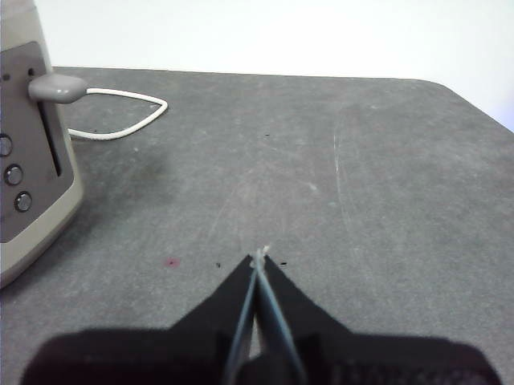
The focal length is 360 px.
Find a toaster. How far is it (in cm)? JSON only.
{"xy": [42, 192], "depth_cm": 26.1}
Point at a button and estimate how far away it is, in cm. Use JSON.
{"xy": [24, 200], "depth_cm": 24.5}
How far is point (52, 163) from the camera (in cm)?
26.8
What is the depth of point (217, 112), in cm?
55.8
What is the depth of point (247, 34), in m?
0.695
